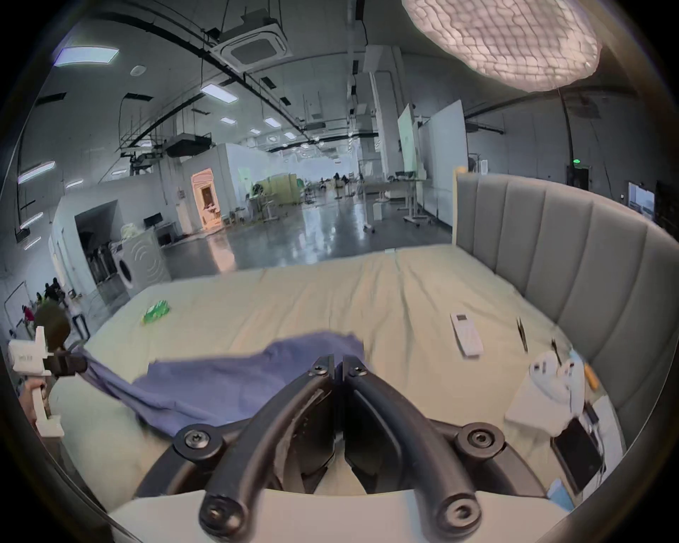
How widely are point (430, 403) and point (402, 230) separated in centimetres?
286.2

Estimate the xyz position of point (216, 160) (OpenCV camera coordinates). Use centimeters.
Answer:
(-434.0, -390.3, 548.4)

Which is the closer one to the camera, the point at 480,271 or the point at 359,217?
the point at 480,271

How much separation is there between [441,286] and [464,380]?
348 mm

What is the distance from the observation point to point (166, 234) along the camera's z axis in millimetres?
5370

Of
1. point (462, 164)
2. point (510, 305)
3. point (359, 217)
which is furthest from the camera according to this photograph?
point (359, 217)

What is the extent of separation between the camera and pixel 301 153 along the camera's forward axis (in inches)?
249.33

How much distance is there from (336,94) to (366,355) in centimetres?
858.7

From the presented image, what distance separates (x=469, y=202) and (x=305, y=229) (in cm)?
337.2

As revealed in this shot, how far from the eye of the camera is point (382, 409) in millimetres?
65

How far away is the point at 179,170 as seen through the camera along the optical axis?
532.1cm

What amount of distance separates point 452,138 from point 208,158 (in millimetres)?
7425

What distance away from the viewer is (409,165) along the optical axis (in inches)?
133.87

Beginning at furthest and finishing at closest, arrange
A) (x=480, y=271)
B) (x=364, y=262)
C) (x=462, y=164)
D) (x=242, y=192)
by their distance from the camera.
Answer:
(x=242, y=192) → (x=462, y=164) → (x=364, y=262) → (x=480, y=271)

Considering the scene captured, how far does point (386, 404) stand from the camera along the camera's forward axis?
2.61 inches

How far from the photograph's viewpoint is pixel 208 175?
225.04 inches

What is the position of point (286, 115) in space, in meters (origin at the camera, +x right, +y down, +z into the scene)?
(-1.931, -5.705, 5.738)

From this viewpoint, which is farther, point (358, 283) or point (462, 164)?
point (462, 164)

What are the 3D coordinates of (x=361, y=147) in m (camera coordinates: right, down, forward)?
(0.755, -4.309, 6.075)

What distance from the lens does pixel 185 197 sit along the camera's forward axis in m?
5.803

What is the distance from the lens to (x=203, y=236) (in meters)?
5.297

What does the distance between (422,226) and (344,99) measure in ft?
21.213

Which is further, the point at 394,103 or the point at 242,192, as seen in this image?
the point at 242,192
